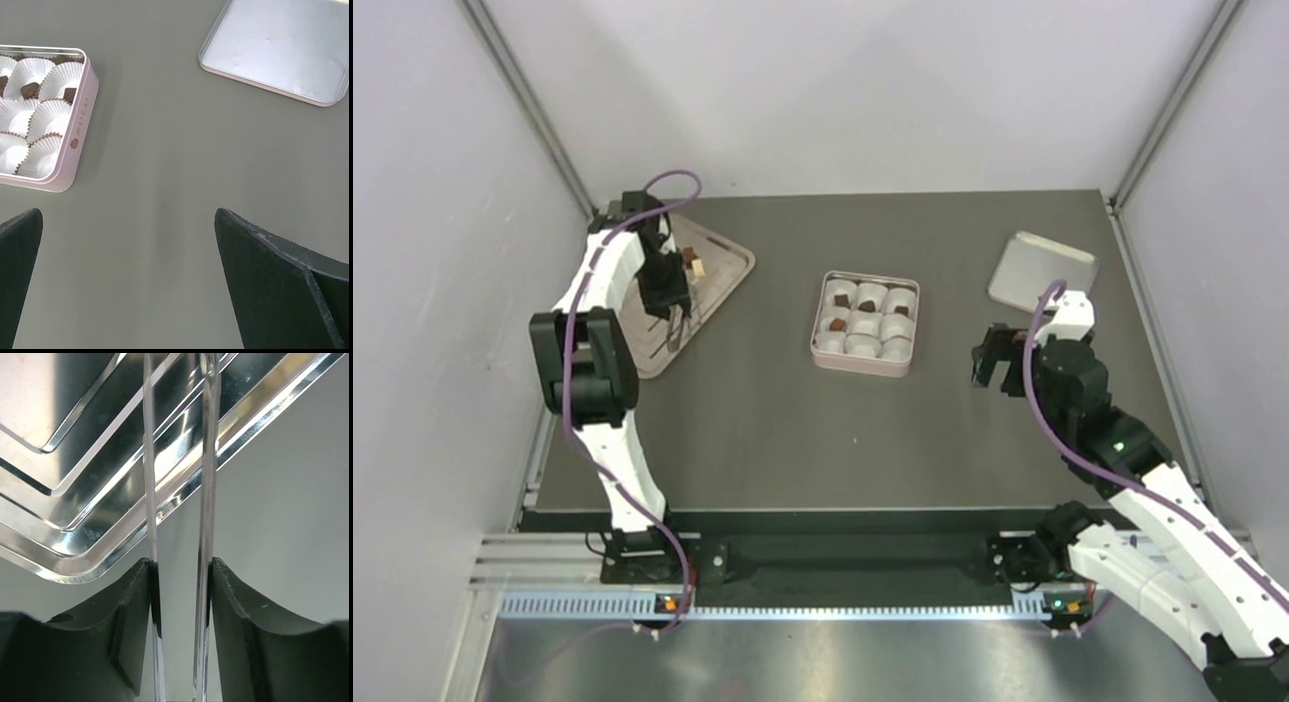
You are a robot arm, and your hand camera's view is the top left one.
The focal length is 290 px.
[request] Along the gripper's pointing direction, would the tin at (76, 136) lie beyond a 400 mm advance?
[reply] Nope.
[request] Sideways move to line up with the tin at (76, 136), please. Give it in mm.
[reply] left 70
